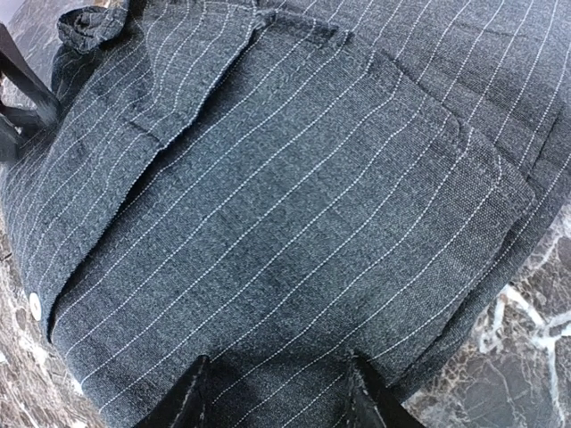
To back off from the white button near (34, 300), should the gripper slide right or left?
Right
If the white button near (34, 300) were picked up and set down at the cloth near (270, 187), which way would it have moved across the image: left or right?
Right
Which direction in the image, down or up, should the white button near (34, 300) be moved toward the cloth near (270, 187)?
Up
